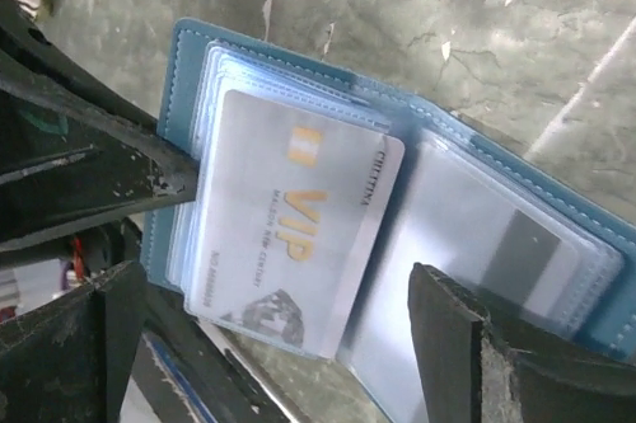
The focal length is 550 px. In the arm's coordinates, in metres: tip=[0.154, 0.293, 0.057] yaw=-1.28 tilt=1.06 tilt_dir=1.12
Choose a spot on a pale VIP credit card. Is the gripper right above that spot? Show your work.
Pale VIP credit card: pixel (300, 168)
Where the gripper would land: (359, 253)
Error right in the image ≈ -0.011 m
Error up in the image ≈ 0.026 m
Image right, in the arm's axes = (cos(yaw), sin(yaw)) = (cos(-1.28), sin(-1.28)) = (0.287, -0.958)
Image up, in the arm's axes = (-sin(yaw), cos(yaw)) = (0.958, 0.287)
Move = error right * image right + error up * image up = -0.011 * (0.287, -0.958) + 0.026 * (0.958, 0.287) = (0.022, 0.018) m
Goal = tip + move = (0.154, 0.293) + (0.022, 0.018) = (0.176, 0.311) m
Distance to move = sqrt(0.022^2 + 0.018^2) = 0.028 m
Lined up (within 0.02 m)? 0.028 >= 0.02, so no
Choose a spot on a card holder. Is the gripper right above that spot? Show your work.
Card holder: pixel (487, 221)
Where the gripper would land: (359, 253)
Error right in the image ≈ 0.037 m
Error up in the image ≈ 0.017 m
Image right, in the arm's axes = (cos(yaw), sin(yaw)) = (cos(-1.28), sin(-1.28)) = (0.287, -0.958)
Image up, in the arm's axes = (-sin(yaw), cos(yaw)) = (0.958, 0.287)
Move = error right * image right + error up * image up = 0.037 * (0.287, -0.958) + 0.017 * (0.958, 0.287) = (0.027, -0.031) m
Goal = tip + move = (0.154, 0.293) + (0.027, -0.031) = (0.181, 0.262) m
Distance to move = sqrt(0.027^2 + (-0.031)^2) = 0.041 m
Lined up (within 0.02 m)? 0.041 >= 0.02, so no
